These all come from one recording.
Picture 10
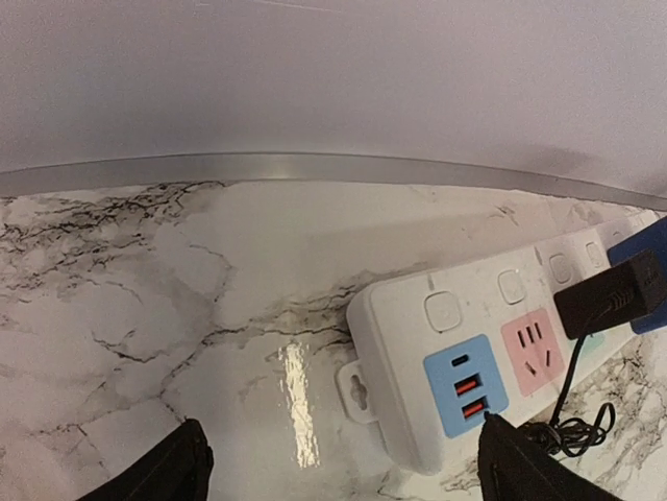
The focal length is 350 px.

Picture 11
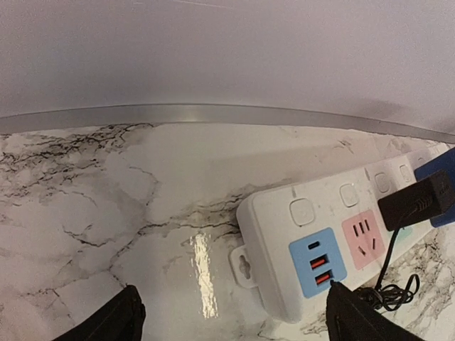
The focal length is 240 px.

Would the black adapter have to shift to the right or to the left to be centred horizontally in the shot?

left

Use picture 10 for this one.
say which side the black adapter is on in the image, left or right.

right

